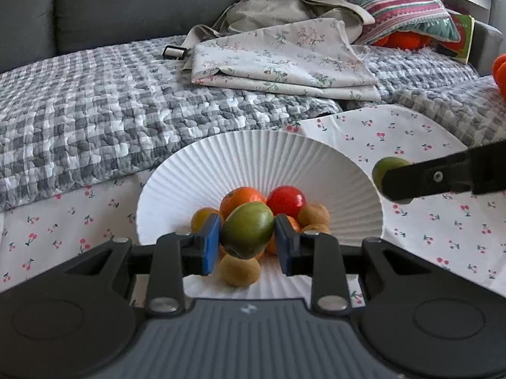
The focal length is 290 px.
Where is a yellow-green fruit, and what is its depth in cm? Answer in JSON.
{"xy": [246, 231], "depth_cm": 13.8}
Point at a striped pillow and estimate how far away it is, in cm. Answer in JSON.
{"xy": [400, 3], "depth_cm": 52.8}
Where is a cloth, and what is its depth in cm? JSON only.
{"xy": [304, 58], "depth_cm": 50.3}
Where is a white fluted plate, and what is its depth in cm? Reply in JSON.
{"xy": [263, 160], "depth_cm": 31.1}
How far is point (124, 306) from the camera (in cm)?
5.7
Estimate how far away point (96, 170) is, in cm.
30.0
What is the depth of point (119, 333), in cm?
4.9
